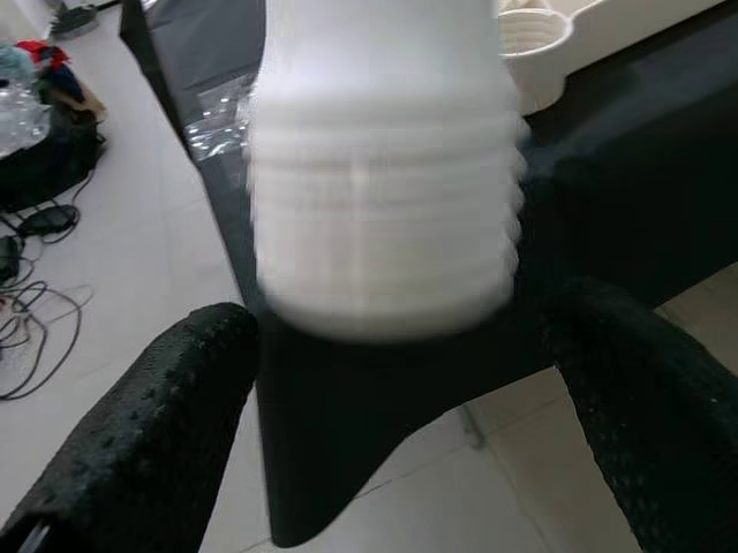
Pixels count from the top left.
Give the depth of the surface at (551,310) relative to the camera. In centimetres, please. Roughly is fine. ~9 cm.
In this picture, how far from the camera is the surface at (548,59), in centimetres? Roughly is fine. ~23 cm.
How far does the camera sit from the surface at (367,213), in centimetres? Roughly is fine. ~9 cm.
Camera distance of the surface at (318,249), in centimetres? Roughly is fine. ~9 cm.
What's the straight distance from the surface at (473,436) over to the surface at (551,310), in centimetres? Roughly is fine. ~78 cm.
Looking at this photo, is the surface at (473,436) or the surface at (364,156) farther from where the picture was taken? The surface at (473,436).
Report the depth value at the surface at (398,289). In centimetres, please. Roughly is fine. ~9 cm.
